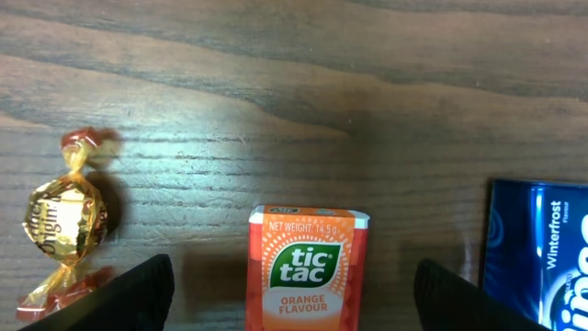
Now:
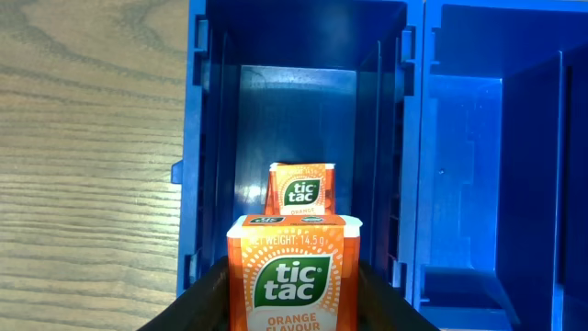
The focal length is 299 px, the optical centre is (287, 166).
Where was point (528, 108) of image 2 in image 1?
out of view
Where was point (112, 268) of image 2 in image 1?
out of view
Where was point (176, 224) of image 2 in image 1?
out of view
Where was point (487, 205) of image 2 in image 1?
out of view
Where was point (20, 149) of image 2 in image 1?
out of view
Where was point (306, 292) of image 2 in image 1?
moved
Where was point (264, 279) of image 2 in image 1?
moved
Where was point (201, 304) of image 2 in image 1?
on the gripper
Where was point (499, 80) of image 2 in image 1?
out of view
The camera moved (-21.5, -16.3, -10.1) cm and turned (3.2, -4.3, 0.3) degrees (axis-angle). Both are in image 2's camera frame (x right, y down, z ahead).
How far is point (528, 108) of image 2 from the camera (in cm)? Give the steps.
Same point in image 1: out of view, so can't triangulate
Depth by eye ≈ 18.5 cm
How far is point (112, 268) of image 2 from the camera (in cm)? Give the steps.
Same point in image 1: out of view, so can't triangulate
Depth by eye ≈ 20.5 cm
